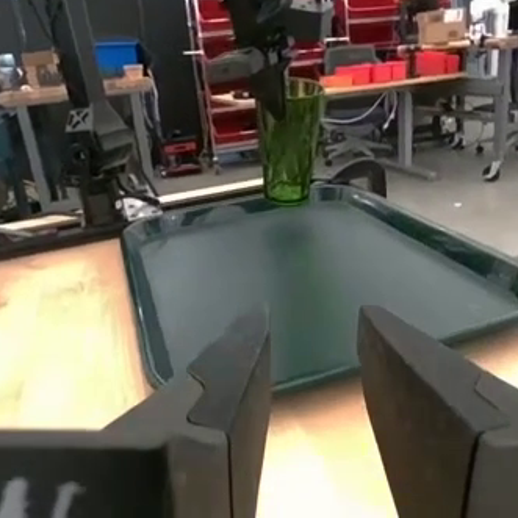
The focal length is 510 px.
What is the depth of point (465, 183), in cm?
337.8
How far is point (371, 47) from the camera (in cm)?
363.5
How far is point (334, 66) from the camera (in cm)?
364.4
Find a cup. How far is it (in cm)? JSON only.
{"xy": [287, 135], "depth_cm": 64.8}
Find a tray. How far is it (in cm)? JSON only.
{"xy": [335, 254], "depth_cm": 56.4}
